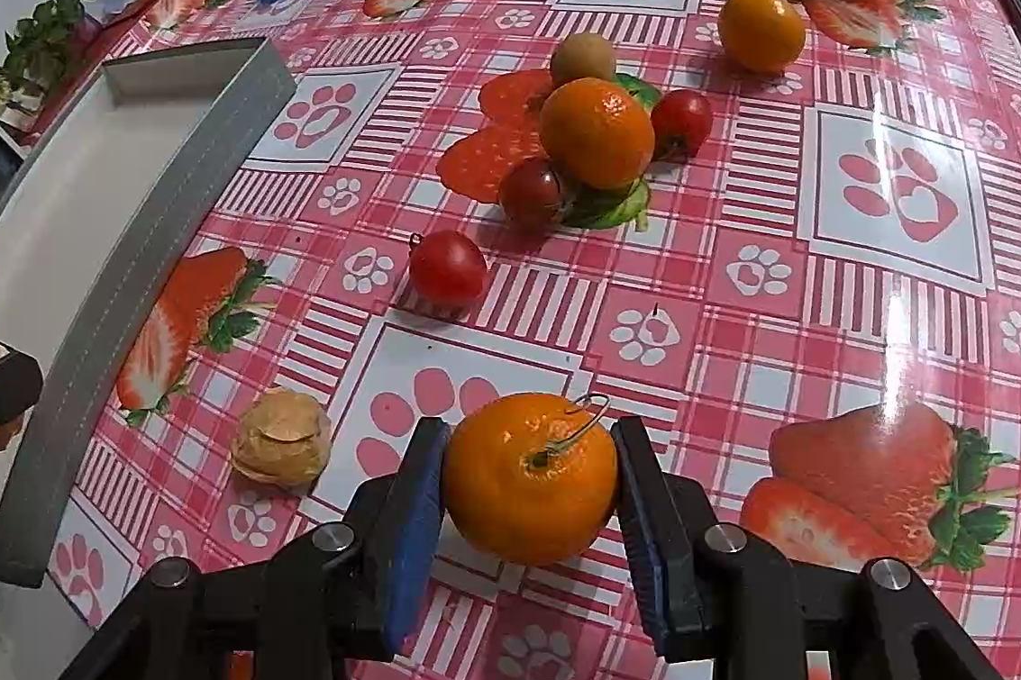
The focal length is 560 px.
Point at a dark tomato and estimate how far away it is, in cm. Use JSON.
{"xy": [530, 193], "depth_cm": 16.9}
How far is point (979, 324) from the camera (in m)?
0.13
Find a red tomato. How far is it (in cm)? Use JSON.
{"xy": [446, 265], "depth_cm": 16.2}
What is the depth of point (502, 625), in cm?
12.3
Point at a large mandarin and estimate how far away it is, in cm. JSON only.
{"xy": [597, 131], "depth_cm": 16.0}
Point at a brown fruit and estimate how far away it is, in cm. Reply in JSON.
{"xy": [584, 59], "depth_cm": 19.4}
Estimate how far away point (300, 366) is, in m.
0.17
